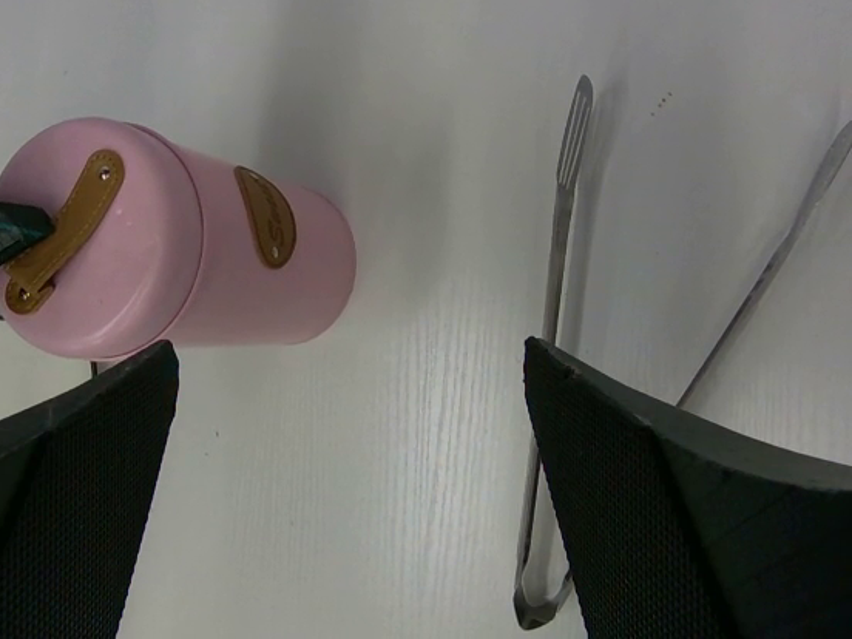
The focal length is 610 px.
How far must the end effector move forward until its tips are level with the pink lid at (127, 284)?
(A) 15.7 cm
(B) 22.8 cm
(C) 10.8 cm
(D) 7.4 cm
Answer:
(D) 7.4 cm
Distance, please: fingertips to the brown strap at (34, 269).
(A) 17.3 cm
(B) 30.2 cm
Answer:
(A) 17.3 cm
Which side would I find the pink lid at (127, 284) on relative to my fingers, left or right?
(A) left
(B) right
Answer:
(A) left
